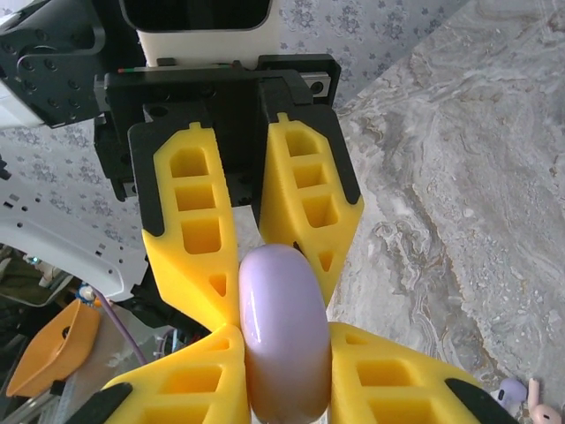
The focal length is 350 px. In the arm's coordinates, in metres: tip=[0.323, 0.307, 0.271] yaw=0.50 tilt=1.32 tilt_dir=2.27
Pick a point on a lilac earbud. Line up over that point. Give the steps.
Lilac earbud: at (513, 392)
Where the gripper would land: (287, 342)
Offset right in the picture ≈ 0.025 m
Offset up in the picture ≈ 0.047 m (measured parallel to the ground, though from here the point appears below the landing spot)
Picture right, in the arm's axes = (cos(yaw), sin(yaw)) = (cos(0.50), sin(0.50)) = (0.878, 0.479)
Picture up, in the arm's axes = (-sin(yaw), cos(yaw)) = (-0.479, 0.878)
Move = offset right × picture right + offset up × picture up = 0.025 × (0.878, 0.479) + 0.047 × (-0.479, 0.878) = (-0.001, 0.053) m
New position = tip + move = (0.323, 0.307) + (-0.001, 0.053) = (0.322, 0.360) m
Length of the move = √((-0.001)² + 0.053²) = 0.053 m
Lined up to begin with (within 0.02 m)? 0.053 ≥ 0.02, so no
